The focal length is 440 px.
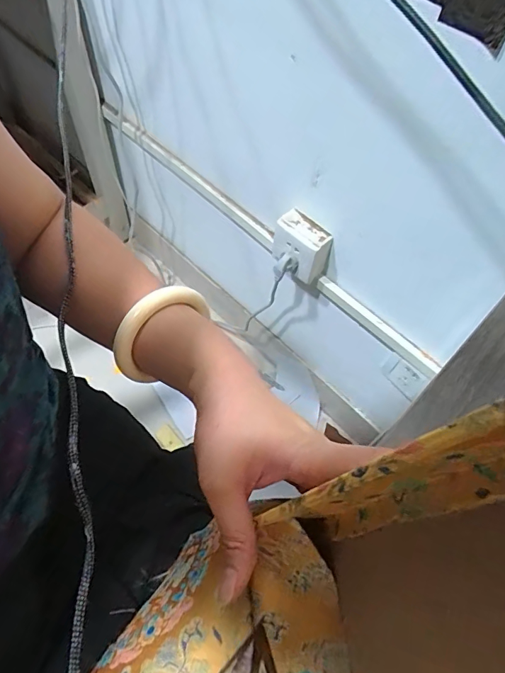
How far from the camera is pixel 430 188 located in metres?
0.499

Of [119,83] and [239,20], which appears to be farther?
[119,83]

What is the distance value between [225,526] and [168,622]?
7.1 centimetres

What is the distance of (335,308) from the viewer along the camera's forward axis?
2.507 ft

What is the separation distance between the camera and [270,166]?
66.4 centimetres

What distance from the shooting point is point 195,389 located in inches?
10.22

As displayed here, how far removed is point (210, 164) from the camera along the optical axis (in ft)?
2.482

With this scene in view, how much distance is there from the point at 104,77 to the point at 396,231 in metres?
0.610

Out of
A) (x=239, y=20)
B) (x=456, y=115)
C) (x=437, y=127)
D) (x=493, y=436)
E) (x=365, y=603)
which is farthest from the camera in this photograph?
(x=239, y=20)

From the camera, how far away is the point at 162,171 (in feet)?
2.914

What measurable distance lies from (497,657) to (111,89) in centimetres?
93.8

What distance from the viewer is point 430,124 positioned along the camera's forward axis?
41.0 centimetres

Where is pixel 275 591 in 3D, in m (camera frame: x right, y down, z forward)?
(0.012, 0.133, 0.228)

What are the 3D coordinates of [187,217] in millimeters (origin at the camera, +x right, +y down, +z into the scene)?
(-143, -260, 948)

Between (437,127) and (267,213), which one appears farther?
(267,213)

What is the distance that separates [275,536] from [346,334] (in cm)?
59.3

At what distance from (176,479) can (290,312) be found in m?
0.507

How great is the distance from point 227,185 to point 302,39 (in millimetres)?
325

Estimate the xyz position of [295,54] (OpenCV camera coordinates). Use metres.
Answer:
(0.048, -0.314, 0.484)

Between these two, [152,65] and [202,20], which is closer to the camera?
[202,20]

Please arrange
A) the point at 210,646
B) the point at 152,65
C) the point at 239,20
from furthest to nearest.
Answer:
the point at 152,65 → the point at 239,20 → the point at 210,646

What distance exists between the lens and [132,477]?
1.276ft

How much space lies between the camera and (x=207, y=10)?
0.545 meters
